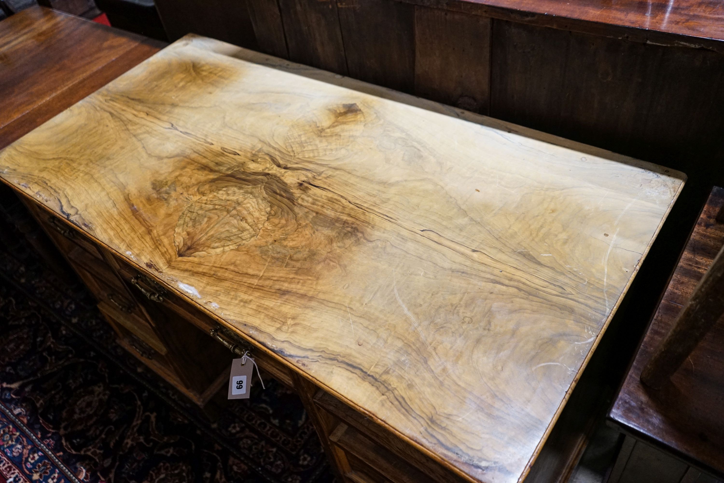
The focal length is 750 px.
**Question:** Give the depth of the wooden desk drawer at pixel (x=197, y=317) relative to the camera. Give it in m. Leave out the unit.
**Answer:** 1.54

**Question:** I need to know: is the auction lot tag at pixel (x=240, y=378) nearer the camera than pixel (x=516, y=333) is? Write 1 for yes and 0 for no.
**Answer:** 0

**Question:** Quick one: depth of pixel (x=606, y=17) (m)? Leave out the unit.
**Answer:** 1.35

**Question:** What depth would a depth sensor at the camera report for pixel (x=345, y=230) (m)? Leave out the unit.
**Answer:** 1.40

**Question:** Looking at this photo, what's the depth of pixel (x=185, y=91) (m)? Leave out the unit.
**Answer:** 1.80

